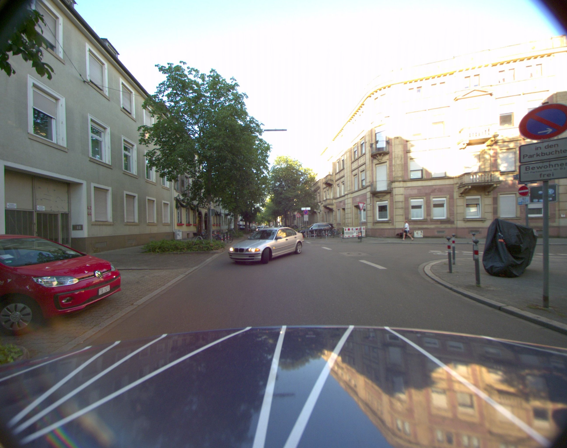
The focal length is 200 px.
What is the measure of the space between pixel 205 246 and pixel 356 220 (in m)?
17.7

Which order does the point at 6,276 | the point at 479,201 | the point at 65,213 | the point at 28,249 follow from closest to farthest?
the point at 6,276
the point at 28,249
the point at 65,213
the point at 479,201

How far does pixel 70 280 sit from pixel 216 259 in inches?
271

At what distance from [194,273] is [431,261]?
9635 millimetres

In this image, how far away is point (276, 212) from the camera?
177 feet

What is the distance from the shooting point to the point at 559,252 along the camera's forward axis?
1003 cm

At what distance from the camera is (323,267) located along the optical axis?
7404 millimetres

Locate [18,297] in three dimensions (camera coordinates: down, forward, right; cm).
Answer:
(103, 286, -382)

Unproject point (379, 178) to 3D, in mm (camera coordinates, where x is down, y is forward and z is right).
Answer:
(-4465, 18761, 8962)

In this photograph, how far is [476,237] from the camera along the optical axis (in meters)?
7.59

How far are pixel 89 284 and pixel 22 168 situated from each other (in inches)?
333

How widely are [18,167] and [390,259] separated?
15.3 metres

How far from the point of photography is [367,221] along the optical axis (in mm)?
20322

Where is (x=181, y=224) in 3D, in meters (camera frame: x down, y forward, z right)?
(-0.17, 21.80, -11.27)

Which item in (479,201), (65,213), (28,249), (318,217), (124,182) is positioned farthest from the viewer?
(318,217)

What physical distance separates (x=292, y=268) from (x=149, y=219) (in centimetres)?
1470

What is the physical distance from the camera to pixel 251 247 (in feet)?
25.8

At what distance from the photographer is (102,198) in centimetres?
1165

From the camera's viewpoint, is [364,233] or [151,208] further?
[364,233]

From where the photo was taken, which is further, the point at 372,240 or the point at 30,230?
the point at 372,240

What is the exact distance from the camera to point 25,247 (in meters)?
3.85

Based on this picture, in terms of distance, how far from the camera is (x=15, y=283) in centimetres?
295
